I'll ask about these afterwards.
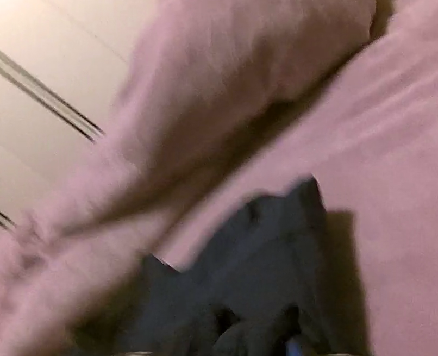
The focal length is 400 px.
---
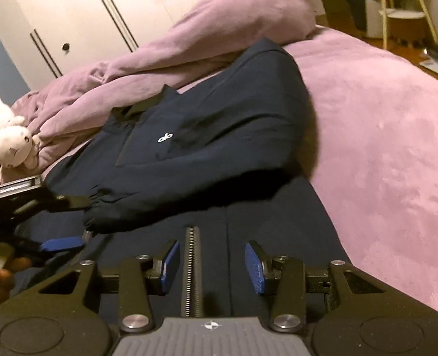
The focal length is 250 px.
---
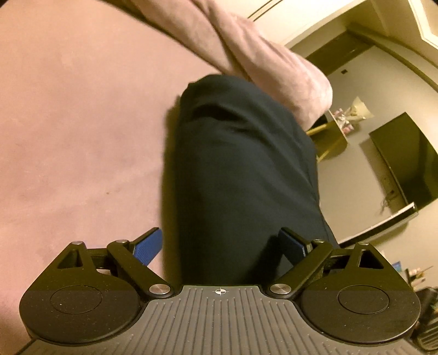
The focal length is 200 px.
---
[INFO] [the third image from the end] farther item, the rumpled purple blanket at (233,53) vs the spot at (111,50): The spot at (111,50).
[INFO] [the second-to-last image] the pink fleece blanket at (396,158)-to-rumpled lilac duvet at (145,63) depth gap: 0.453 m.
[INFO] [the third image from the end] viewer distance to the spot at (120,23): 1.850 m.
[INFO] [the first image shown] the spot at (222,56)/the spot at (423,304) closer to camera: The spot at (423,304).
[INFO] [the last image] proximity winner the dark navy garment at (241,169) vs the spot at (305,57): The dark navy garment at (241,169).
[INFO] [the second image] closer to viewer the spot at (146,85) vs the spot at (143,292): The spot at (143,292).
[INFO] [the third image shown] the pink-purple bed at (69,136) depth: 0.163 m.
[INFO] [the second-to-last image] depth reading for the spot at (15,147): 0.667 m.
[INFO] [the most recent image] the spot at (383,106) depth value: 1.667 m.
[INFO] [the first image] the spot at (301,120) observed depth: 0.452 m.
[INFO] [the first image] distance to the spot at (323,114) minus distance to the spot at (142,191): -0.123 m.
